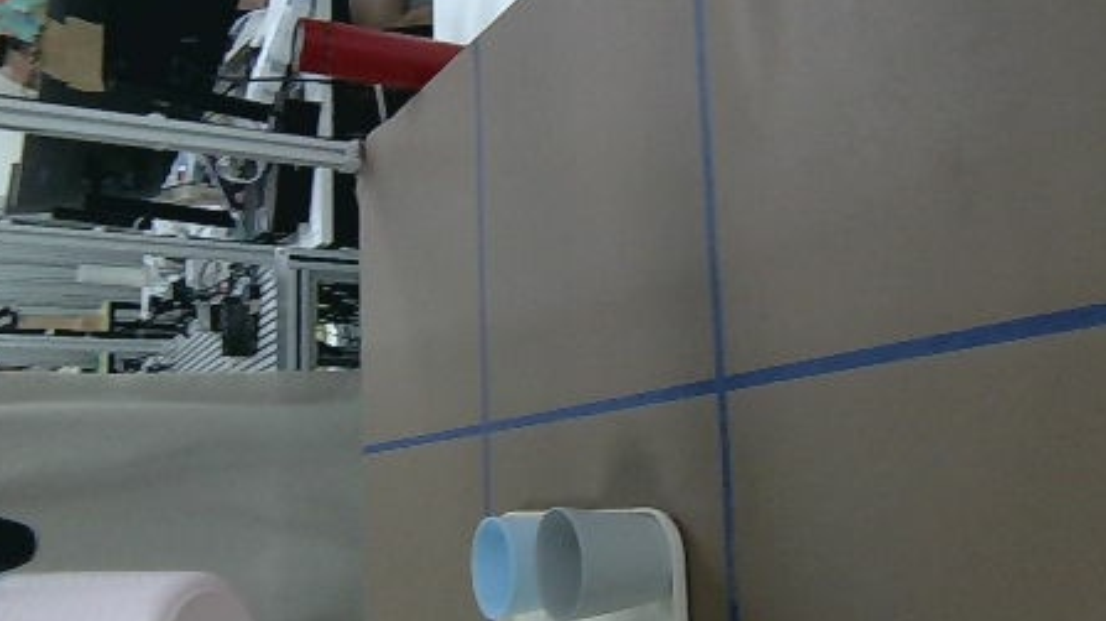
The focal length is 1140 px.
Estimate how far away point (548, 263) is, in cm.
100.2
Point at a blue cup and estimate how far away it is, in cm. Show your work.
Location: (503, 538)
Edge pixels: (505, 615), (507, 513)
Size in pixels = √((507 - 505)² + (615 - 513)²) = 102 px
Actual size ≈ 7.3 cm
Depth = focal length × actual size / size in pixels = 1140 × 7.3 / 102 = 81.6 cm
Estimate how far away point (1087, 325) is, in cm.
51.4
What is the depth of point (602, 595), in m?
0.745
